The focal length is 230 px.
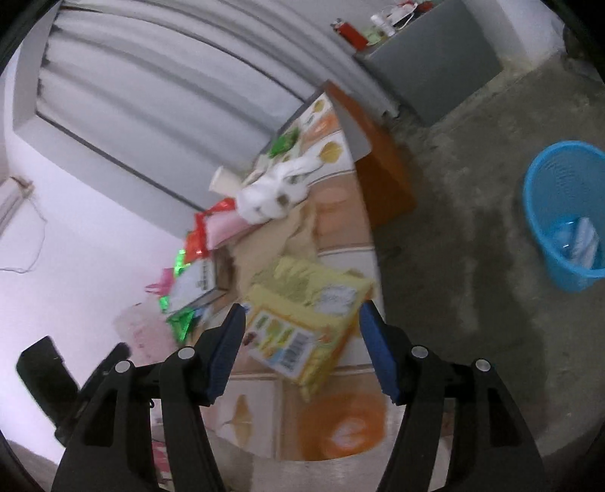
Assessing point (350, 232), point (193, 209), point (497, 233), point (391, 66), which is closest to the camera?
point (350, 232)

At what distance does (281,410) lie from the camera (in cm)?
13.5

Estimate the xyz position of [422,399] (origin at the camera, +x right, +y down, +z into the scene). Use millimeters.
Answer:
(36, 44, 51)

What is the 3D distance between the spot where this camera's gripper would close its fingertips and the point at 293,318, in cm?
4.7

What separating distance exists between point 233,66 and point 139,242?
1.26 m

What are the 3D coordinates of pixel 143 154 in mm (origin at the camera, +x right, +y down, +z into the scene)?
(-983, -598, 1137)

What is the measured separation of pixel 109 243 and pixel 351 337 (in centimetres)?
192.1

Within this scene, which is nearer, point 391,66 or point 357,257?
point 357,257

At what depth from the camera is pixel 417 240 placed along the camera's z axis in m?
0.65

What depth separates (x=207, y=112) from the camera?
0.99 meters

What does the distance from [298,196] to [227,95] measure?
41.89 inches

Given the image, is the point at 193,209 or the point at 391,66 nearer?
the point at 391,66

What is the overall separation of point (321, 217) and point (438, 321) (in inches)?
18.70

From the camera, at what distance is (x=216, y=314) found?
31.7cm

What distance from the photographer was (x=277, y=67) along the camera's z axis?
783 millimetres

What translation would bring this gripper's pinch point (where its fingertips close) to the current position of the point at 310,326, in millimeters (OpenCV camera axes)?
(7, 19, 33)

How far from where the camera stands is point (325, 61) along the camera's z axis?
81.0 centimetres

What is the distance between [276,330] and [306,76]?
109.4cm

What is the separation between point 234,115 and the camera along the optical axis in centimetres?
101.9

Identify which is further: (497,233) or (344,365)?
(497,233)

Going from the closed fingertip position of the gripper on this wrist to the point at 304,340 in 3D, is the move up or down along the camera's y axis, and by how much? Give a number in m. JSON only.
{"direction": "down", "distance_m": 0.028}

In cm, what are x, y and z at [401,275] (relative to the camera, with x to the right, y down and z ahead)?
(30.4, 7.6, 65.0)

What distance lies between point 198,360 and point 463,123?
1.01 metres

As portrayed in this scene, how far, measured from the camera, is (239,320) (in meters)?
0.11

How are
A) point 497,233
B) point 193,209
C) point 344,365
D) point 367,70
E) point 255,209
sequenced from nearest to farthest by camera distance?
point 344,365 < point 255,209 < point 497,233 < point 367,70 < point 193,209

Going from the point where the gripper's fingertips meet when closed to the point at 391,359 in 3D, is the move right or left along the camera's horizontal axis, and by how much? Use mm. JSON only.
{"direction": "right", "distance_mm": 32}

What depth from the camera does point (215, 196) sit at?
1.43m
